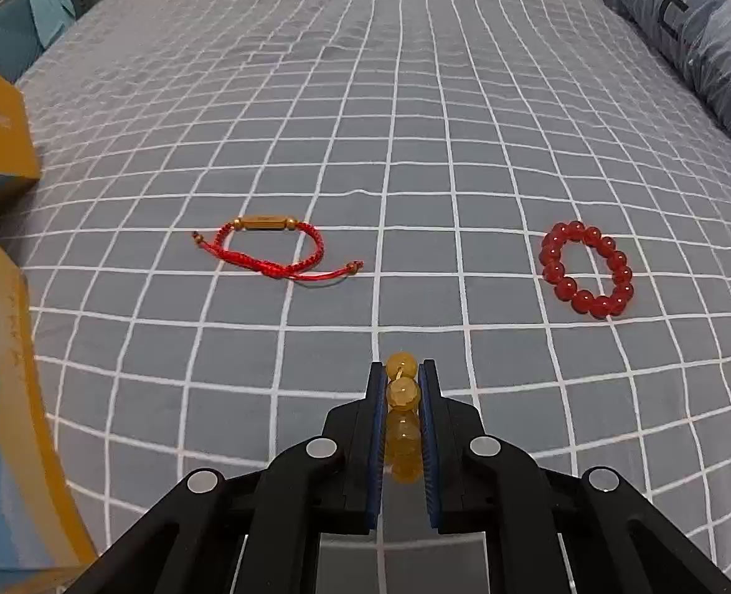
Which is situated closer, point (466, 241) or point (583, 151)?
point (466, 241)

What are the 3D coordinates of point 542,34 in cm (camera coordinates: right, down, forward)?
(29.7, -45.8, 49.8)

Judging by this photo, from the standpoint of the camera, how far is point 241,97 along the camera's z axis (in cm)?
35.8

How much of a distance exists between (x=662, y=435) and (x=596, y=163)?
0.831 ft

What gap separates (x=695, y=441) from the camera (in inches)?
6.15

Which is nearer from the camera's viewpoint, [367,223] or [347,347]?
[347,347]

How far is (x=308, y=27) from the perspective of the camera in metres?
0.479

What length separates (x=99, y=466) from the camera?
16.0 cm

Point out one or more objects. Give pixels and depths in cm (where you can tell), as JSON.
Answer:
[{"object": "yellow bead bracelet", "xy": [401, 411]}, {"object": "gold bar", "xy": [264, 224], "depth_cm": 24.2}, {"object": "red bead bracelet", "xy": [587, 278]}]

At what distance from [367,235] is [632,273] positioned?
189mm

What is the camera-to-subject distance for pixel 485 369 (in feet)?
0.623

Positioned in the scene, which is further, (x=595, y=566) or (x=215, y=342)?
(x=215, y=342)

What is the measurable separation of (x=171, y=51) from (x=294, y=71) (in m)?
0.277

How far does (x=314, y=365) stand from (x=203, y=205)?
6.07 inches

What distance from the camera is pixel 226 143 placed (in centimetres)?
30.6

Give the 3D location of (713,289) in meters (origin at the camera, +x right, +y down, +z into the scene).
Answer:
(0.277, -0.003, 0.212)

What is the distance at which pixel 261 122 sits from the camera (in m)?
0.325

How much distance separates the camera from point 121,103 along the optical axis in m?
0.381
